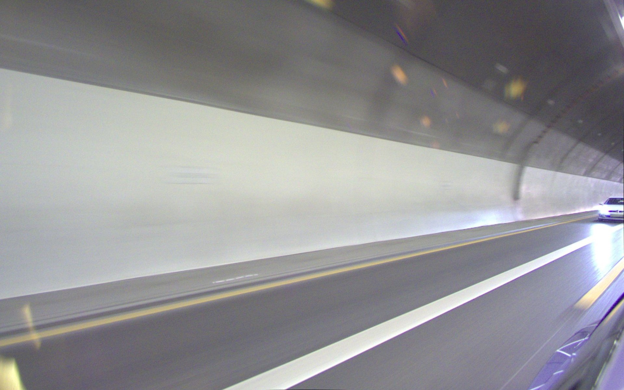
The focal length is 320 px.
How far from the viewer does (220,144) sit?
647 centimetres

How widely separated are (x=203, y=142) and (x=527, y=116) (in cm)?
1472

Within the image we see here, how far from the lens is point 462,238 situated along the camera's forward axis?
10.1m

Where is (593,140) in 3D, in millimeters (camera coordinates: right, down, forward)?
(20043, -3425, 22651)

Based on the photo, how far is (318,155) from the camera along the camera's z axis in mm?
8218

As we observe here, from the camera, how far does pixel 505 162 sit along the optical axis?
16032 millimetres

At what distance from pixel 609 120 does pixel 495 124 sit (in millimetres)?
13879

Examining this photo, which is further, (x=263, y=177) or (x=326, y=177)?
(x=326, y=177)

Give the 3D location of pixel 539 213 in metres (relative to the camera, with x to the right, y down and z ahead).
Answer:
(14.03, 1.27, 19.52)

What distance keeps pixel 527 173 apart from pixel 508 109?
7263 millimetres

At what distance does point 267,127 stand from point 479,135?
9958mm

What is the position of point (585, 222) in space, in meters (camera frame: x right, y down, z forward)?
(14.55, 1.55, 16.94)

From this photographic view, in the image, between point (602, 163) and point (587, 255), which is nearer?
point (587, 255)

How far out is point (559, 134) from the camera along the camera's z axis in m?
18.4

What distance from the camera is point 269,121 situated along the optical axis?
7053mm

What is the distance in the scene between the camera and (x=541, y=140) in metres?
17.5

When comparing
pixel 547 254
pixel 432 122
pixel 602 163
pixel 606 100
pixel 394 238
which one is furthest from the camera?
pixel 602 163

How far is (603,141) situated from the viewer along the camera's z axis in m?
24.1

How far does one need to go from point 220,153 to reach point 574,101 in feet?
58.2

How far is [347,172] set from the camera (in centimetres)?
899

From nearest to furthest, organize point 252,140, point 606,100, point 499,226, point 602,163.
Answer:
1. point 252,140
2. point 499,226
3. point 606,100
4. point 602,163

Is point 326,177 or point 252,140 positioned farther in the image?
point 326,177

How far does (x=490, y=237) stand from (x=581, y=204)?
23.2 metres
